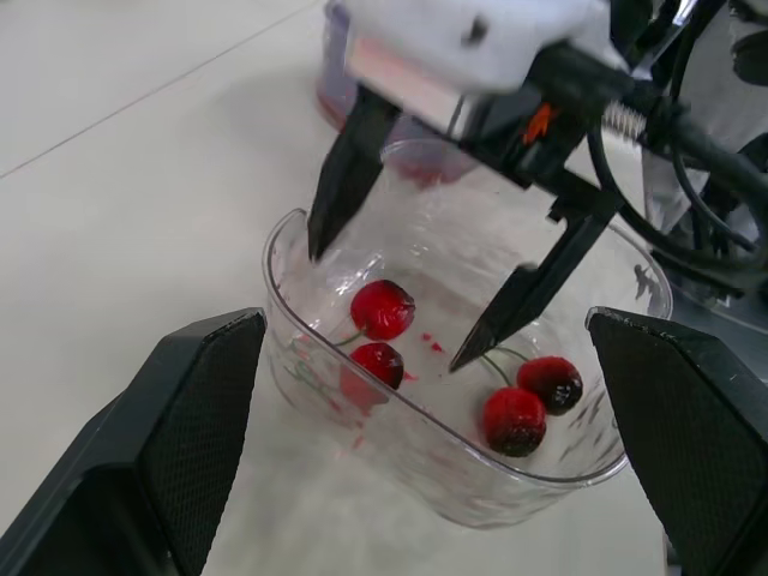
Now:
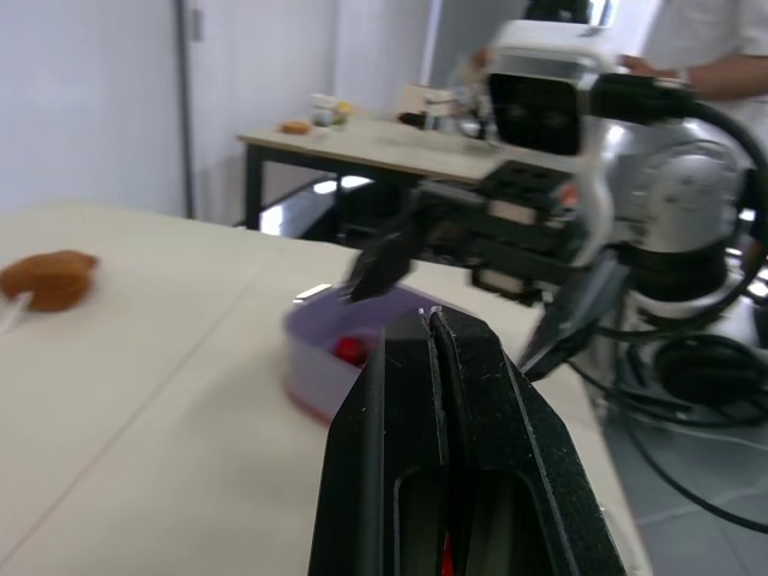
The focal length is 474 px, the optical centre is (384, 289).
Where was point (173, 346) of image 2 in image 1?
[209, 48]
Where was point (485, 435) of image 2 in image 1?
on the gripper
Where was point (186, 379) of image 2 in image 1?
[216, 76]
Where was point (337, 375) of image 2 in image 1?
hidden
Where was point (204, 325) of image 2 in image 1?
[244, 39]
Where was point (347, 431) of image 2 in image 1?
on the gripper
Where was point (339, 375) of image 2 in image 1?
hidden
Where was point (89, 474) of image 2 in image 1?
[110, 124]
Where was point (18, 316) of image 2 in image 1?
out of view
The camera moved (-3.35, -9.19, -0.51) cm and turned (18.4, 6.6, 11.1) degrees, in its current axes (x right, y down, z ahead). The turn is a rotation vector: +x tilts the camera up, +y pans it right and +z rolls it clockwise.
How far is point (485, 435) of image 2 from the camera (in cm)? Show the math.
Same point in image 1: it moves with the camera, so can't triangulate
Depth by eye ≈ 6.0 cm
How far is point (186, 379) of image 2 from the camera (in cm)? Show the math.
Same point in image 1: (216, 76)
Lens distortion: small
Without the rotation = (216, 76) rotated by (-18.4, -6.6, -11.1) degrees = (144, 273)
Parallax in y = 273 - 379 = -106 px
Pixels from centre = 273 - 289 = -16 px
Depth = (focal length × move down - pixels from centre × move ahead) / parallax = (474 × (-9.19) - (-16) × (-0.51)) / (-106) = (-4356.06 - 8.16) / (-106) = -4364.22 / (-106) = 41.2 cm
